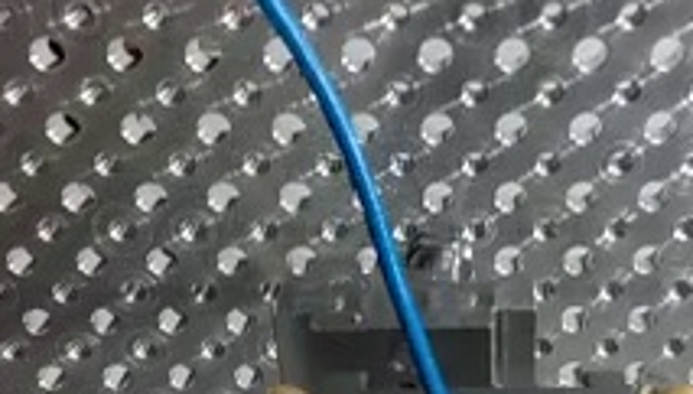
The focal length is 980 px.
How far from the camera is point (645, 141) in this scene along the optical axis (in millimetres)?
262

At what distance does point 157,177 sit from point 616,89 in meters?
0.128

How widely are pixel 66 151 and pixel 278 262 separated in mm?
64

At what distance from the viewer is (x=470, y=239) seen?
280 mm

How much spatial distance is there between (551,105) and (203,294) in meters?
0.116

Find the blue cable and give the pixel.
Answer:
(346, 141)

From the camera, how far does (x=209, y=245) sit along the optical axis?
28.9 centimetres

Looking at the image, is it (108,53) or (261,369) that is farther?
(261,369)

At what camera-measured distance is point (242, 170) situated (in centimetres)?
27.8

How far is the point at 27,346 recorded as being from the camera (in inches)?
12.25

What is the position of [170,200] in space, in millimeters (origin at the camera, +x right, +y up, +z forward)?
(-49, -1, 285)

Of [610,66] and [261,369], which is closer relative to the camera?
[610,66]

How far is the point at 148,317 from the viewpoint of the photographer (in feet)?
0.991

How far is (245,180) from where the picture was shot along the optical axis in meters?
0.280

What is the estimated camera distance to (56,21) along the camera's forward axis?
0.878 feet

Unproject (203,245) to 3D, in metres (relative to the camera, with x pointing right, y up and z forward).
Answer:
(-0.041, -0.014, 0.289)

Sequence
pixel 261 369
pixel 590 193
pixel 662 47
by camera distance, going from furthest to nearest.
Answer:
1. pixel 261 369
2. pixel 590 193
3. pixel 662 47

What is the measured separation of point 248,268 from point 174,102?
0.052 metres
